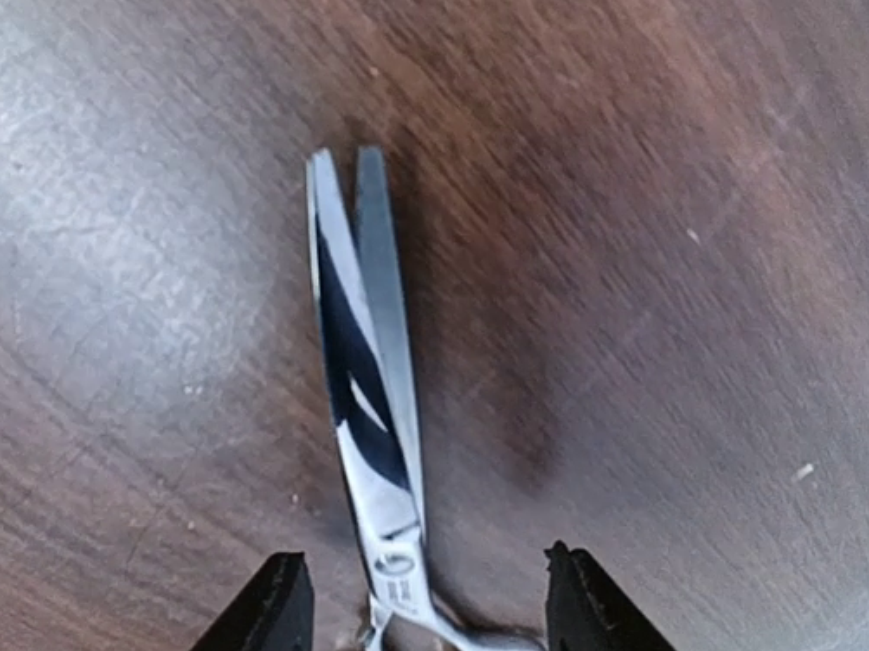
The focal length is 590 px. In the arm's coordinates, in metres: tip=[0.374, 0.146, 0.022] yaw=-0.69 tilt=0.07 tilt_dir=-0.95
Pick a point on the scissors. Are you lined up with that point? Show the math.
Scissors: at (355, 269)
Where the gripper would land: (427, 559)
Gap right in the image ≈ -0.009 m
Gap up in the image ≈ 0.058 m
Image right, in the arm's axes = (cos(yaw), sin(yaw)) = (cos(-0.69), sin(-0.69)) = (0.771, -0.637)
Image up, in the arm's axes = (-sin(yaw), cos(yaw)) = (0.637, 0.771)
Move = gap right × image right + gap up × image up = -0.009 × (0.771, -0.637) + 0.058 × (0.637, 0.771) = (0.030, 0.050) m
New position = tip + move = (0.374, 0.146) + (0.030, 0.050) = (0.404, 0.196) m
Distance to move = √(0.030² + 0.050²) = 0.058 m
Lined up (within 0.02 m)? 0.058 ≥ 0.02, so no
